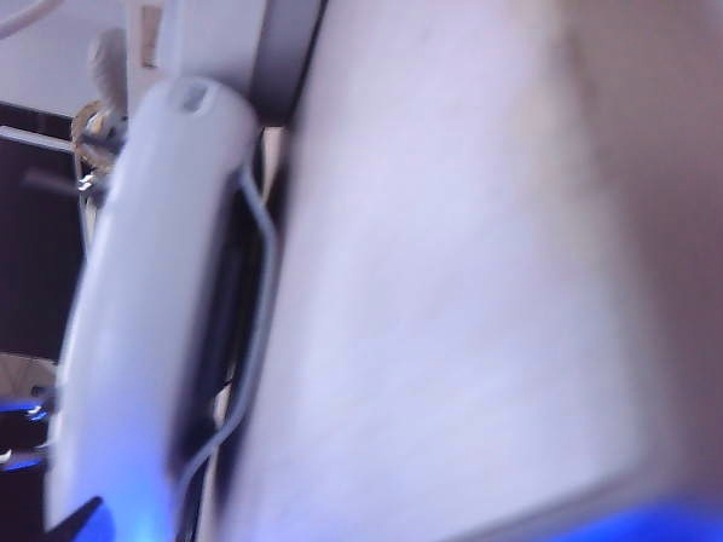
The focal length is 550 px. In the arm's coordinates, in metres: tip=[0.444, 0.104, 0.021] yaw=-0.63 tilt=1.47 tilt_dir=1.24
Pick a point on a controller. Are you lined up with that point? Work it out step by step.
Controller: pixel (151, 328)
Going straight down, the gripper lands at: (323, 502)
Gap right in the image ≈ -0.057 m
Gap up in the image ≈ 0.065 m
Image right, in the arm's axes = (cos(yaw), sin(yaw)) = (cos(-0.63), sin(-0.63)) = (0.808, -0.589)
Image up, in the arm's axes = (-sin(yaw), cos(yaw)) = (0.589, 0.808)
Move = gap right × image right + gap up × image up = -0.057 × (0.808, -0.589) + 0.065 × (0.589, 0.808) = (-0.008, 0.086) m
Goal = tip + move = (0.444, 0.104) + (-0.008, 0.086) = (0.436, 0.190) m
Distance to move = √((-0.008)² + 0.086²) = 0.086 m
Lined up (within 0.02 m)? 0.086 ≥ 0.02, so no
